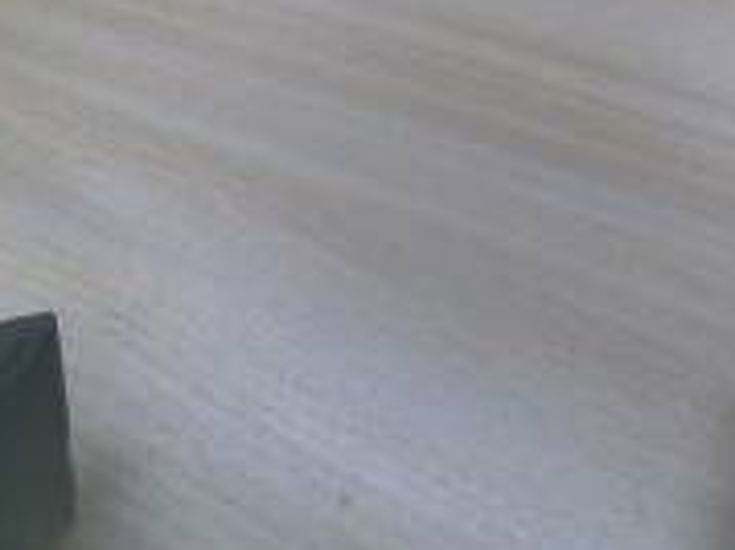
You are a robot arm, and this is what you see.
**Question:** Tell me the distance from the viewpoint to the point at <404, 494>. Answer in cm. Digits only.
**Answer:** 10.4

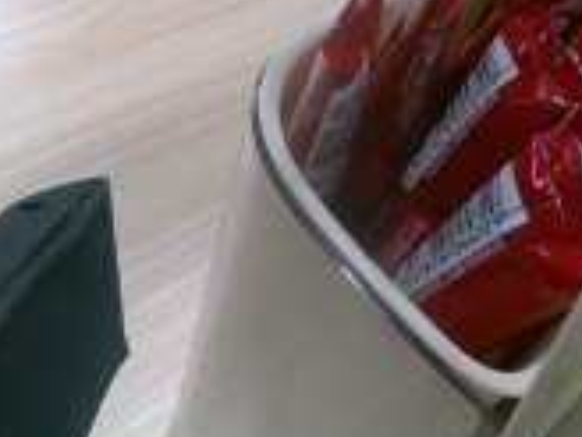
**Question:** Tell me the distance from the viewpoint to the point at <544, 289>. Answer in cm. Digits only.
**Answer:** 11.8

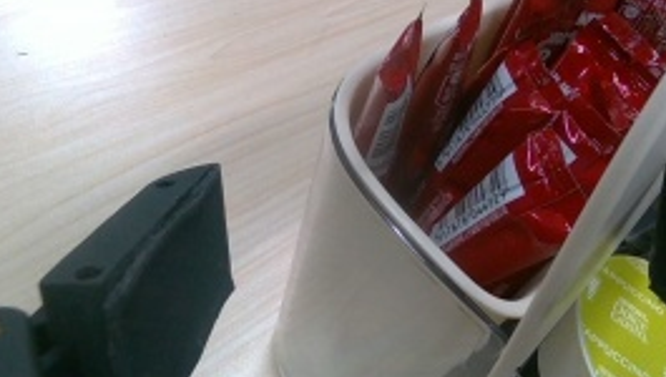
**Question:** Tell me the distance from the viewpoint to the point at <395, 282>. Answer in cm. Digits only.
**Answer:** 12.7

